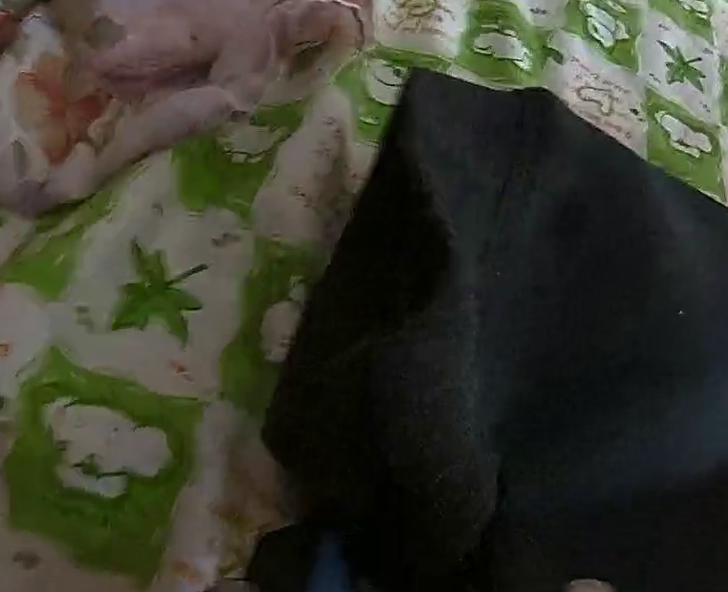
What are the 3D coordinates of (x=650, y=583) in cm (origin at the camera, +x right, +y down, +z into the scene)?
(6.4, 6.4, 10.9)

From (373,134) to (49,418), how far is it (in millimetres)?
115

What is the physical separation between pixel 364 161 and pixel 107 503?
0.357 feet

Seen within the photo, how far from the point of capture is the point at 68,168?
5.43 inches

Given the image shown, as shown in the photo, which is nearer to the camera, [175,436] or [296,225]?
[175,436]

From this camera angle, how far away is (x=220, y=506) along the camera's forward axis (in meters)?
0.112

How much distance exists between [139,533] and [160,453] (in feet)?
0.055

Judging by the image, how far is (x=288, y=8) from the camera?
0.153 metres

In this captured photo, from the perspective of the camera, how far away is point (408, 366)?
9.9 cm

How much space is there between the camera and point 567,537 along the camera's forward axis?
114 mm

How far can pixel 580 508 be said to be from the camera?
0.116 metres

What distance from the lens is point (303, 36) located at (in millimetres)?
159

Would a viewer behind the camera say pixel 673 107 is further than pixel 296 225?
Yes

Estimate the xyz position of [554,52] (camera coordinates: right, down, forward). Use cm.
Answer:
(7.2, -9.5, 20.4)

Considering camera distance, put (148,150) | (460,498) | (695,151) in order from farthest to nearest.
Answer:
1. (695,151)
2. (148,150)
3. (460,498)

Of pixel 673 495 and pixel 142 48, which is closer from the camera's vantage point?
pixel 673 495

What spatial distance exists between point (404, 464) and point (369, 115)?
4.33 inches

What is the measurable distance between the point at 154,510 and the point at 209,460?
0.016 m

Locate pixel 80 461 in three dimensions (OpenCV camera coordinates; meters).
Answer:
(-0.057, 0.032, 0.104)

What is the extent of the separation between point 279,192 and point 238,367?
4.4 centimetres

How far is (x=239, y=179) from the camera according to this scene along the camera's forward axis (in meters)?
0.151

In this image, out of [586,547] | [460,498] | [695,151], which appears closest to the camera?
[460,498]

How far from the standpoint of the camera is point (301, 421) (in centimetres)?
11.2
